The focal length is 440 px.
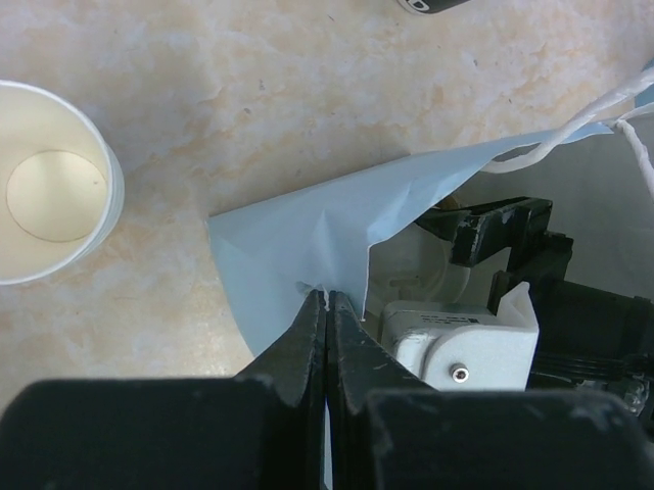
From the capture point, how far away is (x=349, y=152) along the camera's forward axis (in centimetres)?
41.1

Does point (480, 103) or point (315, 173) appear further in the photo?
point (480, 103)

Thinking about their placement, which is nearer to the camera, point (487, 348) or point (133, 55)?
point (487, 348)

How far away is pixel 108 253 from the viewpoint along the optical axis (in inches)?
13.87

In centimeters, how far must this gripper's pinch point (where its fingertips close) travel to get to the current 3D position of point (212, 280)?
25.0

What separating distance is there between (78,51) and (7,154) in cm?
11.9

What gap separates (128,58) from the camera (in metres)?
0.347

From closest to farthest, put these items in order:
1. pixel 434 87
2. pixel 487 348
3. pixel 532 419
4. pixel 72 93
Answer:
pixel 532 419
pixel 487 348
pixel 72 93
pixel 434 87

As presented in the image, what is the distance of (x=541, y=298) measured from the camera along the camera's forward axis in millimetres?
199

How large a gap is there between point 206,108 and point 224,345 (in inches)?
8.00

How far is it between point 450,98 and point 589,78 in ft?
0.618

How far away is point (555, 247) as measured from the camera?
231mm

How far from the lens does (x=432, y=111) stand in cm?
43.6

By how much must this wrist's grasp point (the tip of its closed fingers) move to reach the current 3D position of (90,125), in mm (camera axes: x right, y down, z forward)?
(-111, -75, 55)

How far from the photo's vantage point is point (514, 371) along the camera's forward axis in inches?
5.91

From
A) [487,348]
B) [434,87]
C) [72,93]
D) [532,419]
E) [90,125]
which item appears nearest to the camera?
[532,419]

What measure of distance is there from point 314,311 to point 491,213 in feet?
0.367

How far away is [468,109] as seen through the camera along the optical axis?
44.9 centimetres

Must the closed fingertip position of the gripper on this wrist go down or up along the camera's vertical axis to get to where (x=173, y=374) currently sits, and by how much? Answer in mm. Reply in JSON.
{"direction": "down", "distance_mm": 91}

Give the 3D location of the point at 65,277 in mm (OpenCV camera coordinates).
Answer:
(-204, 25, 344)

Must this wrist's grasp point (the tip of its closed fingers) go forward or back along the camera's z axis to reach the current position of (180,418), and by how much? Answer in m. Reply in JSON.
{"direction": "back", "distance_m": 0.118}

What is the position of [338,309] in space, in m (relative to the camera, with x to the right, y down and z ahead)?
(0.003, 0.018, 0.124)

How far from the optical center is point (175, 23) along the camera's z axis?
0.356 m

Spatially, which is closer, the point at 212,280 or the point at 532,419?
the point at 532,419

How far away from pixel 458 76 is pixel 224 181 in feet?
0.844

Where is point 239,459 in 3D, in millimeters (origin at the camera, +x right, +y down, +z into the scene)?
(-6, 15, 30)

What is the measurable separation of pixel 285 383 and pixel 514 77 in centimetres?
48.5
